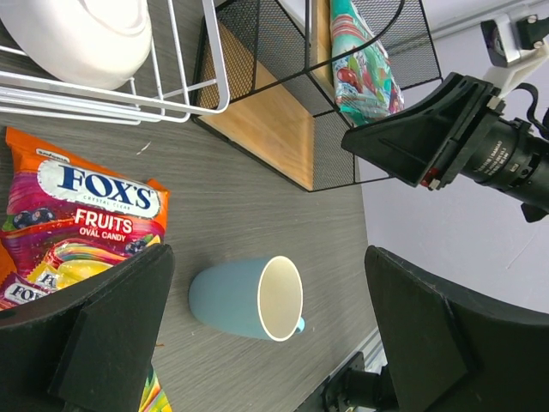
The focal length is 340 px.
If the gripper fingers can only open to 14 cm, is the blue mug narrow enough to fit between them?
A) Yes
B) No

A

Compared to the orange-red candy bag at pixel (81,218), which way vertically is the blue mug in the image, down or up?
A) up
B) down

B

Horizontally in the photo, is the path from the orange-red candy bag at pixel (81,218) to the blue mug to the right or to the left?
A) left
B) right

B

